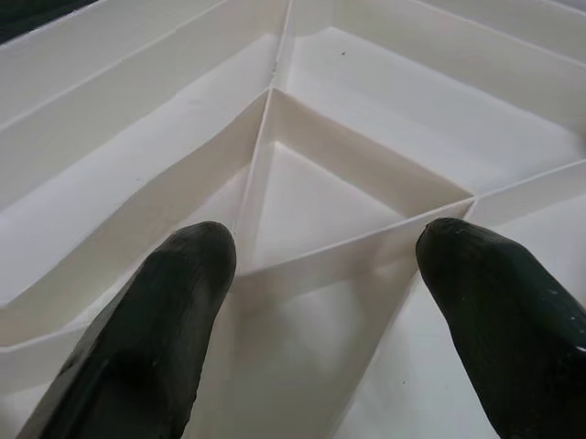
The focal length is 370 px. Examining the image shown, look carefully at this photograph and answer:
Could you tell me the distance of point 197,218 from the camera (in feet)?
0.505

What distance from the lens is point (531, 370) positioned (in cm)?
6.1

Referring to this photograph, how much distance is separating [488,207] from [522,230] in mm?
20

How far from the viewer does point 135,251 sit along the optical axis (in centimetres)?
13.7

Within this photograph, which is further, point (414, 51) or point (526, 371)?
point (414, 51)

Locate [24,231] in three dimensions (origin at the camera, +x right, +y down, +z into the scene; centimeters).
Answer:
(-10.9, 0.6, 14.7)

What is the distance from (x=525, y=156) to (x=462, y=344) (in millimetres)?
141

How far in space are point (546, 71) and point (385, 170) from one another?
0.426 ft

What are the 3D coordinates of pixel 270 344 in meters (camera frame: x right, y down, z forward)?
(-0.009, 0.044, 0.129)

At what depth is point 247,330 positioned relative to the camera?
129mm

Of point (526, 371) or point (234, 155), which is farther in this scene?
point (234, 155)

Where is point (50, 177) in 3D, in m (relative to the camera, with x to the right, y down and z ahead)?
(-0.110, -0.018, 0.165)

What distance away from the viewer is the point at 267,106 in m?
0.172

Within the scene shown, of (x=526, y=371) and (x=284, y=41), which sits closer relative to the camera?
(x=526, y=371)

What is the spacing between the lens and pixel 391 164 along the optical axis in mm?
154

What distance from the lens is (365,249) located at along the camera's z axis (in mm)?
143

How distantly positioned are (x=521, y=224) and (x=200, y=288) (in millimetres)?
142

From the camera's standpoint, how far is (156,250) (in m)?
0.080

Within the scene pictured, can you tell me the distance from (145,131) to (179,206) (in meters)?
0.056

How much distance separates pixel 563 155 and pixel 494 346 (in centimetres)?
15.6

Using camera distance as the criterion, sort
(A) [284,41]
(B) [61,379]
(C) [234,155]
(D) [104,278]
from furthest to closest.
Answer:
(A) [284,41]
(C) [234,155]
(D) [104,278]
(B) [61,379]

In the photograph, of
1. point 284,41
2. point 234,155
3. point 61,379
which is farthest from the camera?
point 284,41

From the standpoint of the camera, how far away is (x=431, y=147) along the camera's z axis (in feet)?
0.611
